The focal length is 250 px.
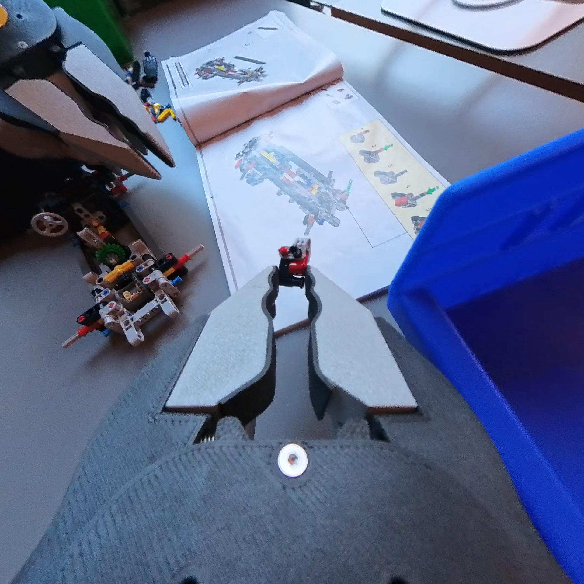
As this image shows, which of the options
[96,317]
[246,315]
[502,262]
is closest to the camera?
[246,315]

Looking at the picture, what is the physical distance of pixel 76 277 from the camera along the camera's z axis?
0.256 metres

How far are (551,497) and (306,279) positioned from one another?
117 millimetres

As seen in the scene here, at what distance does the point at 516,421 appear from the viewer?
92 millimetres

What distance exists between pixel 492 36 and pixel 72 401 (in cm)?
52.8

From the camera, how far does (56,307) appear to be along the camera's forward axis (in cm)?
24.5

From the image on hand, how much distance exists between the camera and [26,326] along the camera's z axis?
24.4cm

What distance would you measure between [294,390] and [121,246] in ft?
0.669

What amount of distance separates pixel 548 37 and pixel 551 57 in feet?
0.090

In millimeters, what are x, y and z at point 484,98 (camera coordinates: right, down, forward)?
(178, -180, 227)

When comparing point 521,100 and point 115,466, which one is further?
point 521,100

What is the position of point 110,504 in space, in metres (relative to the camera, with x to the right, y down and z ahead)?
(-0.032, 0.038, 0.044)

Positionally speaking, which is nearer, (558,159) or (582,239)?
(558,159)

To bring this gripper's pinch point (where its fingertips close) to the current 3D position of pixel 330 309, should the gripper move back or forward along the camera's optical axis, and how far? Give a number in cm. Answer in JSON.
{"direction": "back", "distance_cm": 5.3}

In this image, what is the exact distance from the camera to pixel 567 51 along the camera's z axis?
0.229 meters

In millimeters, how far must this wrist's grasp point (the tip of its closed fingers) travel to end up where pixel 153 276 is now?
121

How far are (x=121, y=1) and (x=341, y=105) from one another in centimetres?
70.2

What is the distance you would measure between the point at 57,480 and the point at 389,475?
0.802 feet

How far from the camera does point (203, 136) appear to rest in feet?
0.950

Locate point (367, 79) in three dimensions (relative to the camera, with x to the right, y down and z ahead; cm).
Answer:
(8.5, -23.9, 27.6)

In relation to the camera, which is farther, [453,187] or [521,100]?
[521,100]

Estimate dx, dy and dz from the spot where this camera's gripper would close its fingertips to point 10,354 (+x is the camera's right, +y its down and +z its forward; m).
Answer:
(-0.267, 0.073, 0.080)

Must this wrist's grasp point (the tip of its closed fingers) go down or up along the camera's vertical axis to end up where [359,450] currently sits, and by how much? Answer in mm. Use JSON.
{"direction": "down", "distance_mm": 47}

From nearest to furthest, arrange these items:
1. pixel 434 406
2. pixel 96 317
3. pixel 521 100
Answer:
pixel 434 406, pixel 96 317, pixel 521 100

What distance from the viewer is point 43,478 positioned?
176 millimetres

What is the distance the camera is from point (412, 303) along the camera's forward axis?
0.119 metres

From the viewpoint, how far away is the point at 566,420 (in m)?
0.124
